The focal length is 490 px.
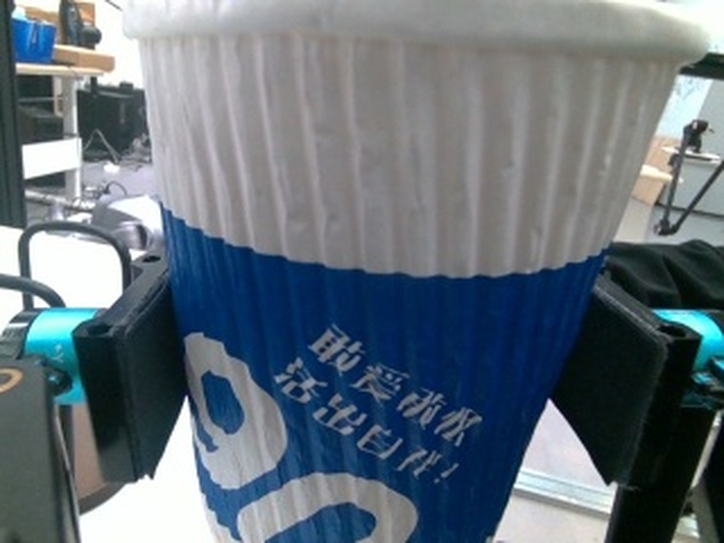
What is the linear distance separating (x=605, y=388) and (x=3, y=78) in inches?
55.43

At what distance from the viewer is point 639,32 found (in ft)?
0.17

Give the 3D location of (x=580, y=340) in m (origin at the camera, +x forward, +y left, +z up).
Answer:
(0.082, -0.035, -0.011)

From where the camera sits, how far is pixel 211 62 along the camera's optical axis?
50mm

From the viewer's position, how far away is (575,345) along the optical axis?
0.270 ft

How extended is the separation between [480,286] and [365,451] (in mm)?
29

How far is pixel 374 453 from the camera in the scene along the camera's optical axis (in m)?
0.07

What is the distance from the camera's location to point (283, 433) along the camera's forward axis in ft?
0.23

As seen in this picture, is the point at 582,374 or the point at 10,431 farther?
the point at 582,374

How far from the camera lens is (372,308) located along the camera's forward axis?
0.194 ft

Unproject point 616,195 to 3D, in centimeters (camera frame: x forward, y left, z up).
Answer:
(6.4, -3.1, 0.9)

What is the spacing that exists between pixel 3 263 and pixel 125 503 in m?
0.37

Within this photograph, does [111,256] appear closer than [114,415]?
No

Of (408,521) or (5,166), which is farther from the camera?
(5,166)

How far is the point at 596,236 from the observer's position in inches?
2.57

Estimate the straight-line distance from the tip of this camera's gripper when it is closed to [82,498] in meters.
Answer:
0.22

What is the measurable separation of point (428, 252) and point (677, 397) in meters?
0.04

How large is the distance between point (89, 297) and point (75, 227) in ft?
0.73

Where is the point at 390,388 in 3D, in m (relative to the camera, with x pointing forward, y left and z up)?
(0.064, -0.003, -0.015)

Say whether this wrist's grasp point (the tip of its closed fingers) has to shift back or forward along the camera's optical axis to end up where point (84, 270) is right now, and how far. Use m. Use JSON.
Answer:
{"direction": "forward", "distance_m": 0.395}

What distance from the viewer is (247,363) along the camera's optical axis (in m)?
0.07

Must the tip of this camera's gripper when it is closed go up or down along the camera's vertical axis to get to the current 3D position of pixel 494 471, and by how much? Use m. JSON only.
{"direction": "down", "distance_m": 0.023}

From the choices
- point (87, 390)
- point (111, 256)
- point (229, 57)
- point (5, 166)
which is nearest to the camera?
point (229, 57)

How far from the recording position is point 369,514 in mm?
75

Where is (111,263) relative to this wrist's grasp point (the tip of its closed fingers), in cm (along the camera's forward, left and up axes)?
(42.4, 28.6, 1.6)

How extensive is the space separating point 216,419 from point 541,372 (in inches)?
1.98

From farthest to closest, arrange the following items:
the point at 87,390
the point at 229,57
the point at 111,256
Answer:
the point at 111,256
the point at 87,390
the point at 229,57
